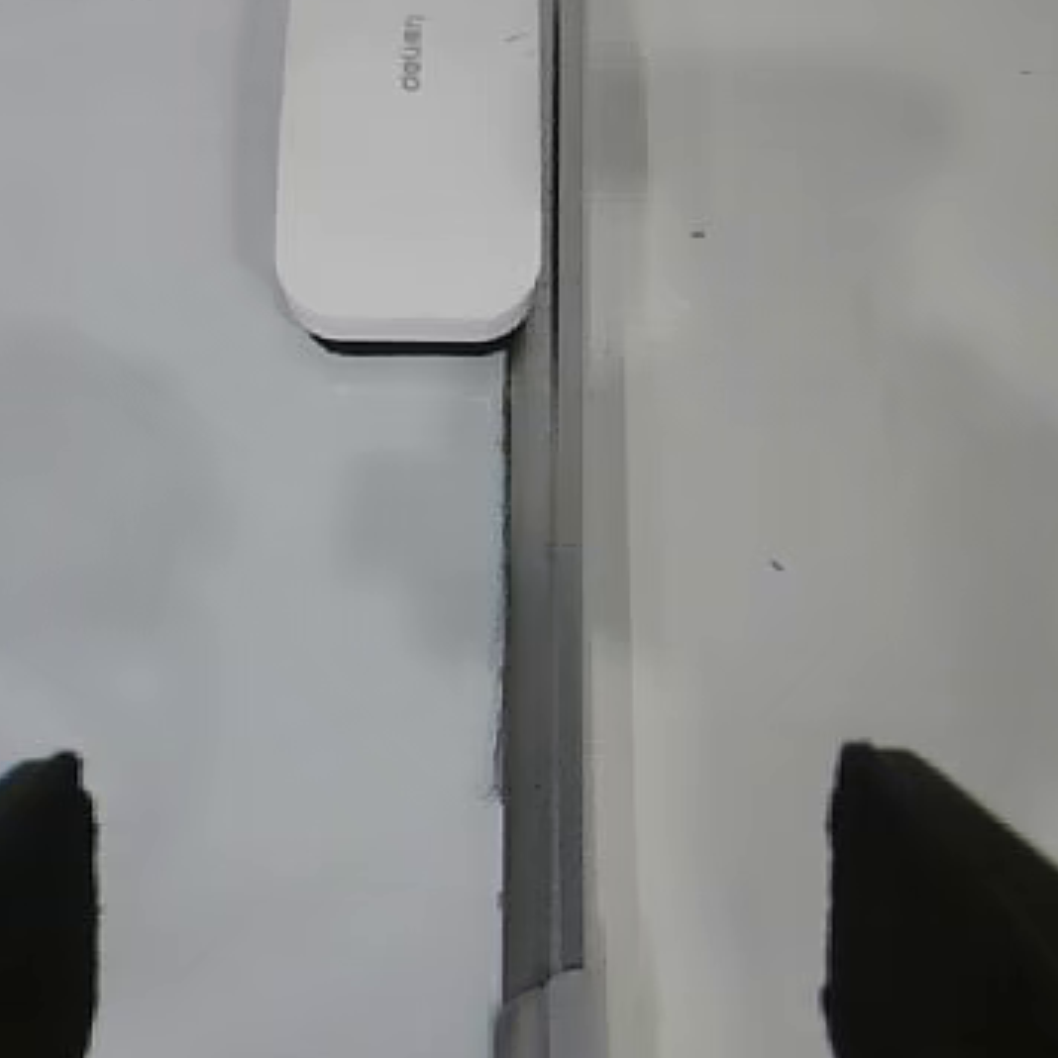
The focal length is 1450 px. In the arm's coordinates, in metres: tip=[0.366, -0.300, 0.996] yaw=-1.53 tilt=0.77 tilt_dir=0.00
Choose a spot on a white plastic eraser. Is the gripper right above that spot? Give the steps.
White plastic eraser: pixel (414, 72)
Spot straight below the gripper: (405, 974)
Gap right in the image ≈ 0.001 m
Gap up in the image ≈ 0.216 m
Image right, in the arm's axes = (cos(yaw), sin(yaw)) = (cos(-1.53), sin(-1.53)) = (0.041, -0.999)
Image up, in the arm's axes = (-sin(yaw), cos(yaw)) = (0.999, 0.041)
Move = gap right × image right + gap up × image up = 0.001 × (0.041, -0.999) + 0.216 × (0.999, 0.041) = (0.216, 0.008) m
New position = tip + move = (0.366, -0.300) + (0.216, 0.008) = (0.582, -0.292) m
Distance to move = √(0.216² + 0.008²) = 0.216 m
Lined up (within 0.02 m)? 0.216 ≥ 0.02, so no
